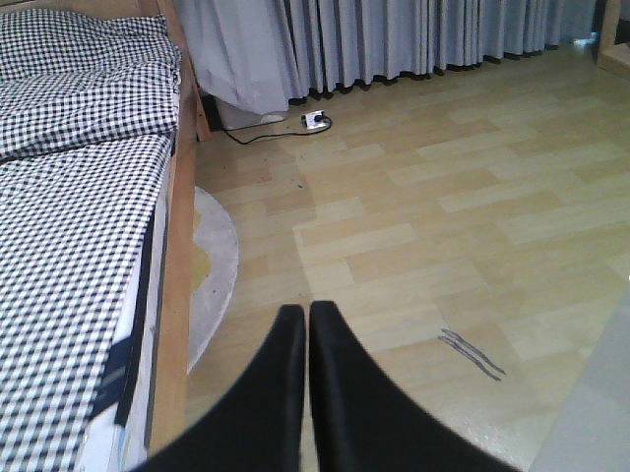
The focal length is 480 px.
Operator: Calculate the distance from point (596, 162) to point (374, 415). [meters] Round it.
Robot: about 2.1 meters
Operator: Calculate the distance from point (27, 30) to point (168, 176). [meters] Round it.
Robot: about 1.1 meters
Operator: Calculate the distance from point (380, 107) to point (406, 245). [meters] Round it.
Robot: about 1.1 meters
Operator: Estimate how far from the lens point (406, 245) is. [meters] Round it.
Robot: about 1.6 meters
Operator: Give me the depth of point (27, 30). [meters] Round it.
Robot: about 1.8 meters
